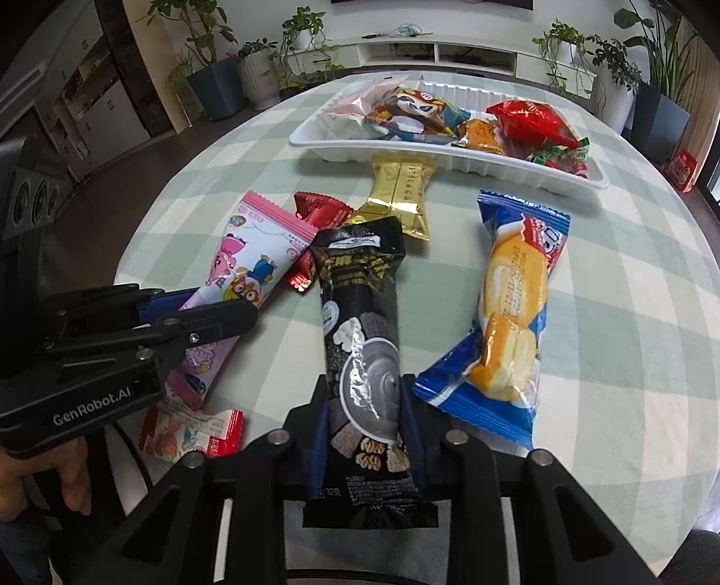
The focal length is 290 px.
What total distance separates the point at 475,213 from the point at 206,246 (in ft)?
0.69

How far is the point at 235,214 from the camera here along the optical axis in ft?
0.50

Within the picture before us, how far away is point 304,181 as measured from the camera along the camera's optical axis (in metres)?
0.24

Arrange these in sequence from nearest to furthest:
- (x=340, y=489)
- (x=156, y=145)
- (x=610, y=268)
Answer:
(x=340, y=489), (x=610, y=268), (x=156, y=145)

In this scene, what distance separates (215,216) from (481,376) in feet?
0.81

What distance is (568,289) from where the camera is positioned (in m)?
0.14

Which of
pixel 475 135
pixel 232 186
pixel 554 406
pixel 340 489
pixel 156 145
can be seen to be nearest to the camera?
pixel 340 489

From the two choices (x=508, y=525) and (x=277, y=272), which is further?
(x=277, y=272)

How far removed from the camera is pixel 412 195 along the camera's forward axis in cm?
17.6

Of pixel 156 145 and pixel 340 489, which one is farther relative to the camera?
pixel 156 145

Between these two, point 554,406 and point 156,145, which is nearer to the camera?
point 554,406

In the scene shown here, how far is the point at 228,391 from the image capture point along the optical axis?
142 mm

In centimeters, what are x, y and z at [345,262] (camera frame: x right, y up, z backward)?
(-0.7, 1.4, -13.9)

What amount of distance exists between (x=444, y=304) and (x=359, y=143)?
0.15 metres

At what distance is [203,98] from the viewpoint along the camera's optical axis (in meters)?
1.69

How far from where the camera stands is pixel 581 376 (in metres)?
0.11

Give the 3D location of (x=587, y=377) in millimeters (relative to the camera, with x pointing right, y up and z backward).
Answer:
(120, -43, -112)

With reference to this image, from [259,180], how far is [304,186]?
2.11 inches

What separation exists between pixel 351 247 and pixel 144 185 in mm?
2255

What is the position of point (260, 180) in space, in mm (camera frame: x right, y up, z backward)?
(-96, 110, -252)

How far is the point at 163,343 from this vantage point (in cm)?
9.4

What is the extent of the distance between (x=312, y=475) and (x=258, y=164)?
0.29 metres

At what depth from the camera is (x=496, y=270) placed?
11.6 cm
